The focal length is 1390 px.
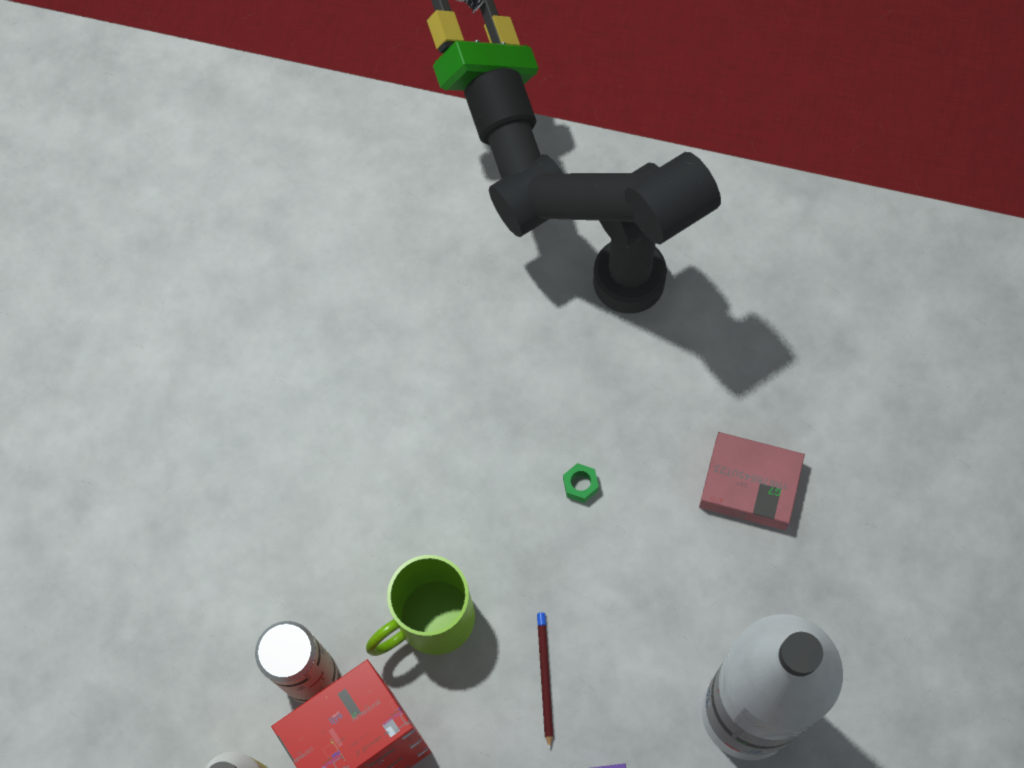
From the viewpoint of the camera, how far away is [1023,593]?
4.359ft

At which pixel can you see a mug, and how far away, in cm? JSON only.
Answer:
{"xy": [426, 608], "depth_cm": 133.9}

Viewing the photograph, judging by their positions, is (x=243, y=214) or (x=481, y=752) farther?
(x=243, y=214)

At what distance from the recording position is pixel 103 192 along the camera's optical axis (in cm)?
152.1

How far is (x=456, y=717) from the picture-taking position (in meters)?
1.304

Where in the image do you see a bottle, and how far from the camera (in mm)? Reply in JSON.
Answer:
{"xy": [771, 687], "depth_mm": 1042}

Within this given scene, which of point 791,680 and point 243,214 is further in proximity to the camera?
point 243,214

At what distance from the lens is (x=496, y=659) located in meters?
1.323

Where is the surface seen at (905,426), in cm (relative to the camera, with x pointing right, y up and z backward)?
(39.5, -4.3, -139.3)

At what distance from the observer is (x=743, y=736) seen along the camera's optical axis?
3.821ft

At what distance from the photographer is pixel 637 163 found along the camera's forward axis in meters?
1.512

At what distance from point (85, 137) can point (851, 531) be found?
3.050ft

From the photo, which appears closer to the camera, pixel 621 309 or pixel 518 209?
pixel 518 209

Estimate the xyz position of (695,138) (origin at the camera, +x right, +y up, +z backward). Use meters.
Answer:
(0.338, 0.453, -2.558)

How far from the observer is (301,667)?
3.912ft

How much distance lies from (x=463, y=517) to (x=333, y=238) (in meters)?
0.343

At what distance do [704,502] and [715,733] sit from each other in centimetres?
22.3

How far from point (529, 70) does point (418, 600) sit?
537 mm

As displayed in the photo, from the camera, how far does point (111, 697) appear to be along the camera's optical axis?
1.322m
